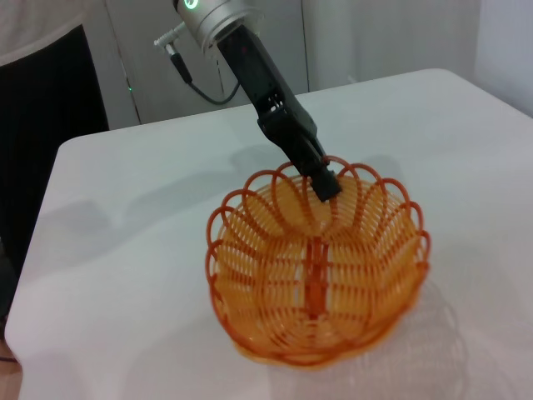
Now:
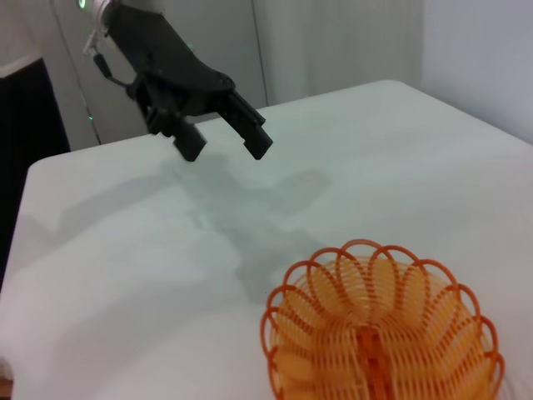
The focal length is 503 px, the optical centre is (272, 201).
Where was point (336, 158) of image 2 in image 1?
[374, 156]
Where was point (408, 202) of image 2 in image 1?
[450, 211]
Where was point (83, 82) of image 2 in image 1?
[125, 52]
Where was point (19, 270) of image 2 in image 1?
[41, 256]
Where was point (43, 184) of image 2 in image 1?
[73, 164]
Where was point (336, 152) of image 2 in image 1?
[376, 149]
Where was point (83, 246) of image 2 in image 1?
[107, 234]
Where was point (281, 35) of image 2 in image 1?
[328, 13]
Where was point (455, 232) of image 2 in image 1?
[500, 251]
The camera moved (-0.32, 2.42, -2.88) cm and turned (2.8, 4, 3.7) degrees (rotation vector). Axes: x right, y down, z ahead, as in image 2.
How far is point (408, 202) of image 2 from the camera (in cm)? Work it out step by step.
Same point in image 1: (450, 211)
Lens distortion: small
Corrected for the turn = (450, 211) rotated by (-2.8, -4, -3.7) degrees = (413, 225)
Shift in y = 225 − 202 = 23 px
Pixels from centre = 225 − 201 = 24 px
Depth = (focal length × move down − pixels from centre × move ahead) / shift = (503 × 2.42 − 24 × (-2.88)) / 23 = (1217.26 − (-69.12)) / 23 = 1286.38 / 23 = 55.9 cm
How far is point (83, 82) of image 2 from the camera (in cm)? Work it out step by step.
Same point in image 1: (125, 52)
Lens distortion: small
Corrected for the turn = (125, 52) rotated by (-2.8, -4, -3.7) degrees = (79, 86)
Shift in x = 79 − 83 = -4 px, too small to triangulate
Depth ≈ 184.6 cm
